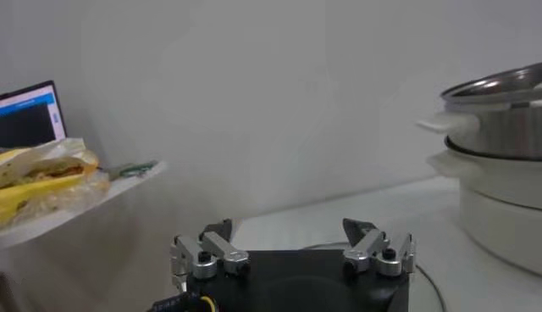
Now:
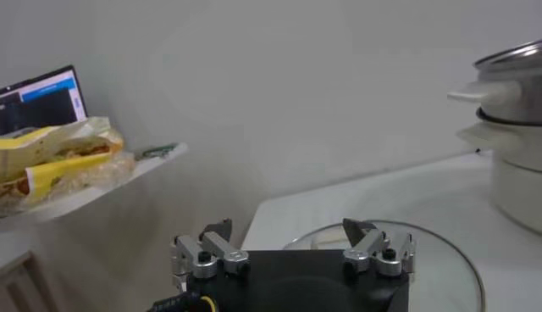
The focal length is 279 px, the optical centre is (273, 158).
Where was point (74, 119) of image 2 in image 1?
[51, 136]
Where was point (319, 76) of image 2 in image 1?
[300, 97]
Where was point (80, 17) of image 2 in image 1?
[63, 32]
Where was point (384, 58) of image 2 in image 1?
[363, 81]
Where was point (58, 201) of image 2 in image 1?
[24, 226]
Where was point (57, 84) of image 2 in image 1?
[35, 99]
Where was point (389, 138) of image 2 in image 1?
[367, 159]
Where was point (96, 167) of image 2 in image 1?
[67, 189]
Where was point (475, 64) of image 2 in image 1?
[442, 95]
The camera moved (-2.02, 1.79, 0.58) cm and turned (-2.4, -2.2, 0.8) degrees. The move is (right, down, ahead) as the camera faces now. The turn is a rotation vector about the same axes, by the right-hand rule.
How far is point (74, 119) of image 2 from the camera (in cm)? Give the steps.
Same point in image 1: (51, 136)
Lens distortion: small
With the camera's turn undone = (51, 136) rotated by (2.4, 2.2, -0.8) degrees = (67, 128)
Parallax in y = 128 - 119 = 9 px, too small to triangulate
Depth ≈ 69.1 cm
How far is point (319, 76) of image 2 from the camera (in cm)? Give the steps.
Same point in image 1: (300, 97)
Lens distortion: small
With the camera's turn undone = (300, 97) rotated by (2.4, 2.2, -0.8) degrees = (310, 84)
Parallax in x = 310 - 319 = -9 px, too small to triangulate
Depth ≈ 65.7 cm
